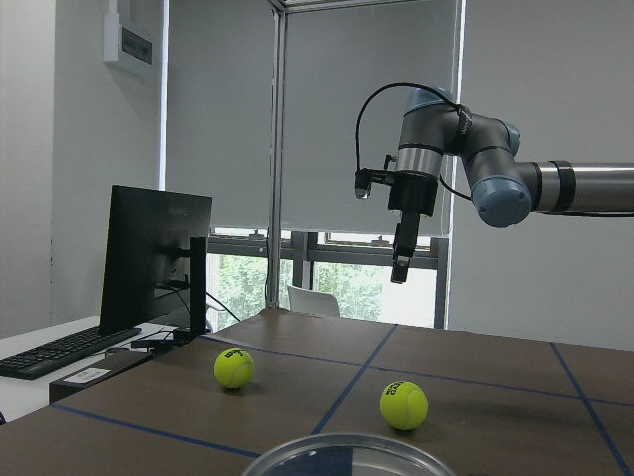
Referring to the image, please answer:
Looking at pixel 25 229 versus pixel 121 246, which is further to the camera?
pixel 25 229

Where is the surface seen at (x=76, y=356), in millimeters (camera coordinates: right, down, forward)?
(-609, 300, 1173)

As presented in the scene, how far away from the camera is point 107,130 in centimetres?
230.5

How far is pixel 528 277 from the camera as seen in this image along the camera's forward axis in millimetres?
2225

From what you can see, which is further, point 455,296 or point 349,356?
point 455,296

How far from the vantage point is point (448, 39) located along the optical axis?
7.591ft

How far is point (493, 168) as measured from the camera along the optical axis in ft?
2.292

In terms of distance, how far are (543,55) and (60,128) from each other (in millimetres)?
2215

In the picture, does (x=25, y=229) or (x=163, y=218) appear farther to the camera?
(x=25, y=229)

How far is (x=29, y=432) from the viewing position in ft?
1.998

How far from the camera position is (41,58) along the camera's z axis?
1.995m

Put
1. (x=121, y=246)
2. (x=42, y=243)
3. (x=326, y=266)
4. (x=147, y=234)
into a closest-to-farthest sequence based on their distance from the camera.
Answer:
(x=121, y=246) < (x=147, y=234) < (x=42, y=243) < (x=326, y=266)

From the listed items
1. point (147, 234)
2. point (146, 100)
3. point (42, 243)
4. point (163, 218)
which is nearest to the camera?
point (147, 234)

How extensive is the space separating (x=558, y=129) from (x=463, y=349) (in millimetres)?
1518

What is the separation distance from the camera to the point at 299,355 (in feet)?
3.256

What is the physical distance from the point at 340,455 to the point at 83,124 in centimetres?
208.1

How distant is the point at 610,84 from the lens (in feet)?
6.815

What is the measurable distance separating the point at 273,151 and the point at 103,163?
1.268 metres

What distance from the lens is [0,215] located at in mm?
2086

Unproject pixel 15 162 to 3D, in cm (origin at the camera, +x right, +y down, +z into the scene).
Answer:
(-133.6, -33.5, 205.2)

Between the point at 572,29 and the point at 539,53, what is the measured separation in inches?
6.59

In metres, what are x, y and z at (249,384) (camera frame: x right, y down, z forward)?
(-0.118, 0.257, 0.814)

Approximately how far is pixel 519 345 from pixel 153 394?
862 millimetres
